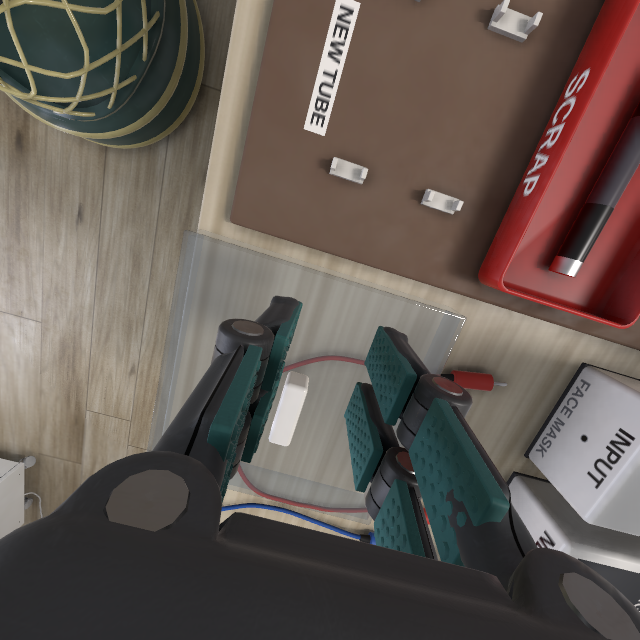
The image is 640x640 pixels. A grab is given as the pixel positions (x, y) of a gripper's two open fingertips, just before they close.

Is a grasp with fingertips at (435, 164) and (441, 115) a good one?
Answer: No

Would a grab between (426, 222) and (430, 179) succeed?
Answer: Yes

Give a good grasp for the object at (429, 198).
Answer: [[402, 196], [475, 215]]

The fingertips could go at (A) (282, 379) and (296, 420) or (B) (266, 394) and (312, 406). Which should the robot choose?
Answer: B

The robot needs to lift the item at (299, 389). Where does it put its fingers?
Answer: [[267, 387], [314, 400]]

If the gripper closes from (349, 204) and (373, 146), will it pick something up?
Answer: Yes

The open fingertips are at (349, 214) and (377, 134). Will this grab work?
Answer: Yes

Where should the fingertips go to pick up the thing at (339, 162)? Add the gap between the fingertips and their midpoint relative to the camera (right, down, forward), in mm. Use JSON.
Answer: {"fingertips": [[312, 161], [383, 180]], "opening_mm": 48, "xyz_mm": [18, -97, 197]}

